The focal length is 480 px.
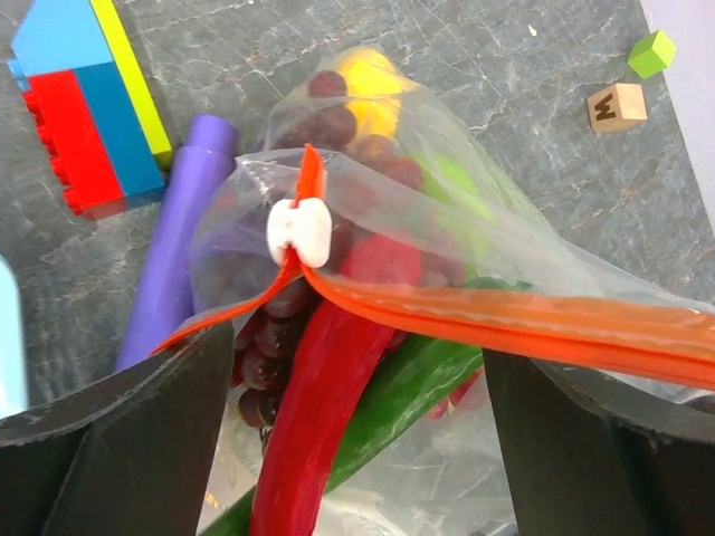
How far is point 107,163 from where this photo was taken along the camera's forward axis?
0.226m

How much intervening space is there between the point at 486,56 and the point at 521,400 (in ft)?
1.053

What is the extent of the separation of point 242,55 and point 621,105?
289 millimetres

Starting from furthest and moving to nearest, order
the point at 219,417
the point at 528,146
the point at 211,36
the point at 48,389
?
the point at 528,146
the point at 211,36
the point at 48,389
the point at 219,417

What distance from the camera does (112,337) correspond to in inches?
9.72

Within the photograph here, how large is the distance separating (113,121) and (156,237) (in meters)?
0.058

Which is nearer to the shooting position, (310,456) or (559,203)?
(310,456)

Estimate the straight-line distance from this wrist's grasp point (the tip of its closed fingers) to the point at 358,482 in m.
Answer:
0.177

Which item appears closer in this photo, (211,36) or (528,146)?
(211,36)

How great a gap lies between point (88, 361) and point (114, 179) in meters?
0.092

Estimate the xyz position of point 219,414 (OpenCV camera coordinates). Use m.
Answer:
(-0.038, 0.041, 0.134)

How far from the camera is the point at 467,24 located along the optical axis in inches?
14.17

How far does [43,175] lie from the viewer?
0.243 m

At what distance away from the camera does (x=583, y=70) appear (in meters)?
0.403

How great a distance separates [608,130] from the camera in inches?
15.77

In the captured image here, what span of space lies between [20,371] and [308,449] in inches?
4.06

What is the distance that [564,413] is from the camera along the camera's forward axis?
0.090 metres

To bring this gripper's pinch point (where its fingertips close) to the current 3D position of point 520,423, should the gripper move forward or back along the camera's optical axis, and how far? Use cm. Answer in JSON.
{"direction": "back", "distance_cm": 3.4}

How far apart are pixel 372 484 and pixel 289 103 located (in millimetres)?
233

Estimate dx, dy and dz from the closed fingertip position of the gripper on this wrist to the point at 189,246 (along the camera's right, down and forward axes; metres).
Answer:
(-0.082, -0.030, 0.085)

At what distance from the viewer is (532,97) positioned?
1.237 ft

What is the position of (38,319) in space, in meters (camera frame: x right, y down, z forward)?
(-0.155, 0.025, 0.235)

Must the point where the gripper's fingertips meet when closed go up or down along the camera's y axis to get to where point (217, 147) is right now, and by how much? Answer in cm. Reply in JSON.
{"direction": "up", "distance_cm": 8.1}

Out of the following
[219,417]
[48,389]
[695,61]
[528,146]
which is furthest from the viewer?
[695,61]

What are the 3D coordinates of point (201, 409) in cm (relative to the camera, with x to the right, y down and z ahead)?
(-3.8, 3.5, 11.9)

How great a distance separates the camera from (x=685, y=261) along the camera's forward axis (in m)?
0.429

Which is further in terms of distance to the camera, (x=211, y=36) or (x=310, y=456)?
(x=211, y=36)
